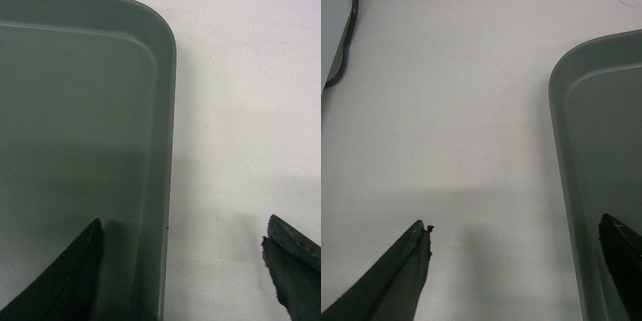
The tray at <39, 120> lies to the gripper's left.
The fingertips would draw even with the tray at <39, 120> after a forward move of 4.1cm.
